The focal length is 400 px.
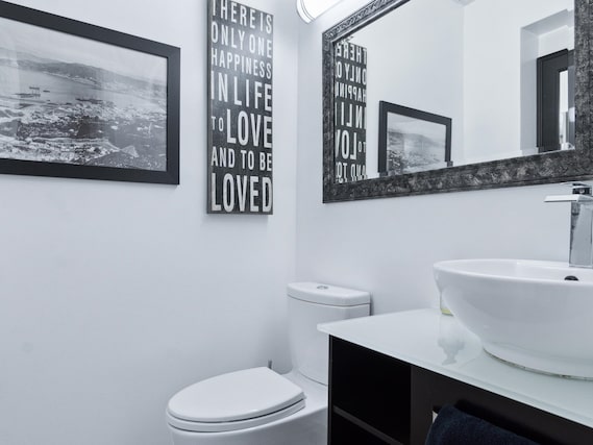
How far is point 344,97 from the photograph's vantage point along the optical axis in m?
1.75

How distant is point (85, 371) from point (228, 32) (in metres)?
1.54

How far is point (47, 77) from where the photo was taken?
146cm

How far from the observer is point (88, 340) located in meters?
1.54

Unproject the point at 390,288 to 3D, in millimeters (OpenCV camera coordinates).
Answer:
(352, 246, 1514)

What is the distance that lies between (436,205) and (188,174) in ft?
3.41

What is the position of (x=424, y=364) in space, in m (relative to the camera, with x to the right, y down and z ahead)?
(0.26, 0.29, 0.83)

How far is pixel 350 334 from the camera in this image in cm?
104

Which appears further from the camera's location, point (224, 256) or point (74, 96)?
point (224, 256)

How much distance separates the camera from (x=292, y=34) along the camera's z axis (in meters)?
2.07

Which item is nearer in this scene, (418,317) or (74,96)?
(418,317)

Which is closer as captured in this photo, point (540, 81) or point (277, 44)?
point (540, 81)

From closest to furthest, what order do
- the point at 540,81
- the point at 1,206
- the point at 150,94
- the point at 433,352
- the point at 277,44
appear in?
the point at 433,352, the point at 540,81, the point at 1,206, the point at 150,94, the point at 277,44

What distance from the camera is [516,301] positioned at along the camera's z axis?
0.67 metres

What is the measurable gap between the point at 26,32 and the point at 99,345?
116cm

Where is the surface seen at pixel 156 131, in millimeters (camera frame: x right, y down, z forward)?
(-579, -376, 1683)

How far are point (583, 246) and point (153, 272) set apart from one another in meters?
1.47

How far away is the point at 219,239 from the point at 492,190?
1.15 m

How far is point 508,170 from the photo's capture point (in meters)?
1.15

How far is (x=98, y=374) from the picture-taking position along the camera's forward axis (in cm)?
156

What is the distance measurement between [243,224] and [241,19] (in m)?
0.95

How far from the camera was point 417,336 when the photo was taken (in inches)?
40.3

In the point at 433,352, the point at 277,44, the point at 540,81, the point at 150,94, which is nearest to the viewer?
the point at 433,352
